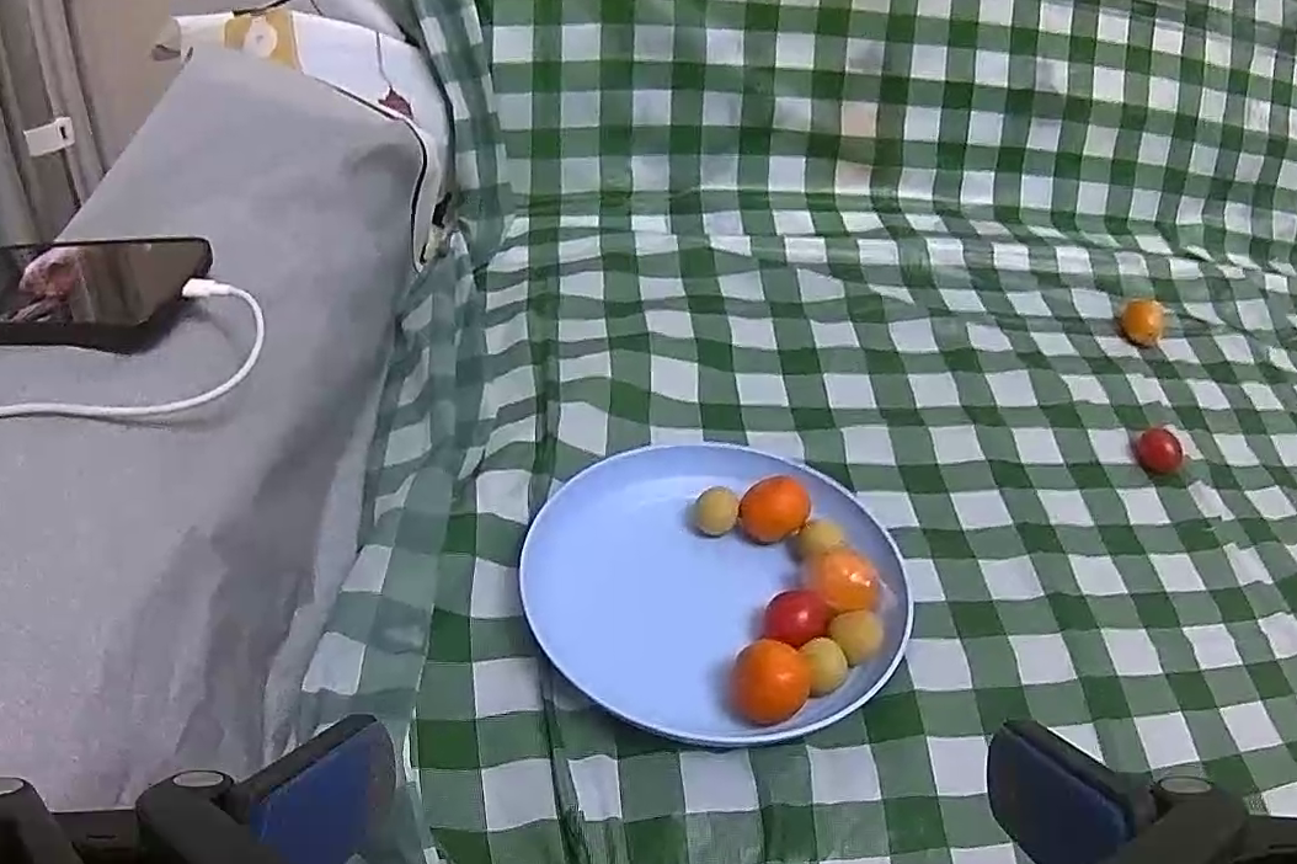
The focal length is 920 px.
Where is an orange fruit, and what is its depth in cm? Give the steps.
Pixel: (773, 680)
Edge pixels: (758, 723), (782, 644)
Apparent size = sqrt((782 - 758)^2 + (723 - 644)^2) = 83 px
Physical size ≈ 3.8 cm
Depth = focal length * physical size / apparent size = 920 * 3.8 / 83 = 42.1 cm
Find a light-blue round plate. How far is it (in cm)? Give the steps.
Pixel: (644, 607)
Edge pixels: (525, 538), (904, 651)
Apparent size = sqrt((904 - 525)^2 + (651 - 538)^2) = 395 px
Physical size ≈ 19.9 cm
Depth = focal length * physical size / apparent size = 920 * 19.9 / 395 = 46.3 cm
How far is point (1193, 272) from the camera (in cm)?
75.5
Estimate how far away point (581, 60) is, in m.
0.700
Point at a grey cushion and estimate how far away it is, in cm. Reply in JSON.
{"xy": [76, 607], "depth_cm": 27.0}
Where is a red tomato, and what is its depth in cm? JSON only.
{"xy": [794, 618], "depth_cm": 44.2}
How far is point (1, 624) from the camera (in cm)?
24.8
